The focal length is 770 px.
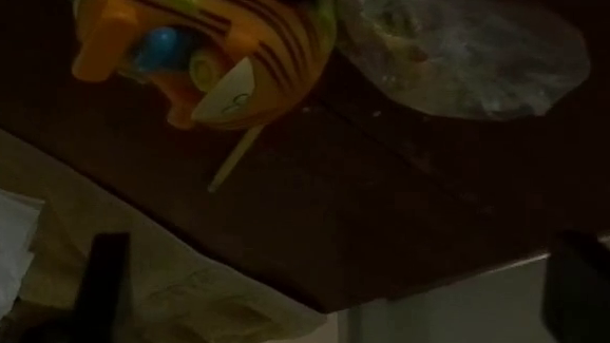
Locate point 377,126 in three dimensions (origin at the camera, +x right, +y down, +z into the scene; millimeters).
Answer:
(41, -26, 458)

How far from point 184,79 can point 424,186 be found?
0.720 ft

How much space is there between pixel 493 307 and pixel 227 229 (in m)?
1.473

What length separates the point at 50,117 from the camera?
0.458 metres

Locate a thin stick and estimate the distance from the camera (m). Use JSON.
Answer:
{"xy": [235, 159], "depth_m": 0.485}

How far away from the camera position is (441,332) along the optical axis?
6.466 feet

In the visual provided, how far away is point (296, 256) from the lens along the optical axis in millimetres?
596

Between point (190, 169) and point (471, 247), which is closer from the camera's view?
point (190, 169)

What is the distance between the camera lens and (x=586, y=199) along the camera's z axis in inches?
20.43

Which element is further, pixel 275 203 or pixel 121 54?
pixel 275 203

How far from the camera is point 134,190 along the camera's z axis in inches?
20.59

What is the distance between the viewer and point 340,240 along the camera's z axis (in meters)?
0.573

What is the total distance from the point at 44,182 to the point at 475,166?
10.88 inches

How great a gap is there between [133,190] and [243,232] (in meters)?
0.091

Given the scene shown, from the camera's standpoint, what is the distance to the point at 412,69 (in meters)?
0.356

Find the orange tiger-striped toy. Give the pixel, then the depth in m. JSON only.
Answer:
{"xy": [204, 34], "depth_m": 0.321}

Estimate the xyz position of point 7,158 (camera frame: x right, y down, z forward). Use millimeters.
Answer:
(-192, -8, 480)

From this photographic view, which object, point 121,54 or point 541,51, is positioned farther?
point 541,51

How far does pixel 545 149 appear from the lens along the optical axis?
475 mm

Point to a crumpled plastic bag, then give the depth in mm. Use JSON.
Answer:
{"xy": [456, 34], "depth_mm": 333}
